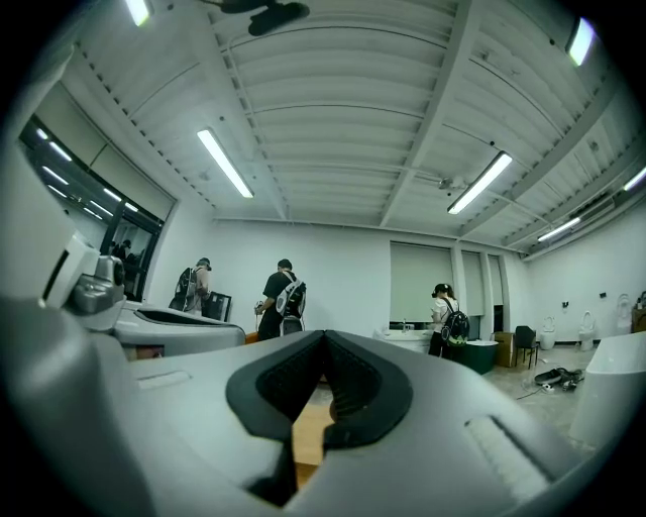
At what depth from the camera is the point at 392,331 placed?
211.3cm

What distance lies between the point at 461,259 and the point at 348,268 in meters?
2.419

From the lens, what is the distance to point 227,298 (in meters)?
2.437

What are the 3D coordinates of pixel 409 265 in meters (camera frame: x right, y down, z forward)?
(1.573, 0.150, 2.684)

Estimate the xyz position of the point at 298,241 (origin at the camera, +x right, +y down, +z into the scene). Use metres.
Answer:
(-0.529, -0.289, 2.820)

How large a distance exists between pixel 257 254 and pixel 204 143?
6.660 feet

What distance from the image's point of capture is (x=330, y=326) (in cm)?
238.7

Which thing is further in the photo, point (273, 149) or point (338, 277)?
point (338, 277)

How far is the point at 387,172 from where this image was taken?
5.603 ft

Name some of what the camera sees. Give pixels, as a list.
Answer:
- wooden table (308,436)

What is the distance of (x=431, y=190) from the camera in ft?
5.936

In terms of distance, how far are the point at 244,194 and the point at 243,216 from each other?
1172mm

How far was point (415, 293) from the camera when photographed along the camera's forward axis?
254.0 cm

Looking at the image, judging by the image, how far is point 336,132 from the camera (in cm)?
131.4

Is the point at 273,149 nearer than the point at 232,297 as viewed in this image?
Yes

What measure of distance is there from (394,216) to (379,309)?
165.6 cm

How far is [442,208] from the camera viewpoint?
82.52 inches

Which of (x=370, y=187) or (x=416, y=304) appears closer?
(x=370, y=187)
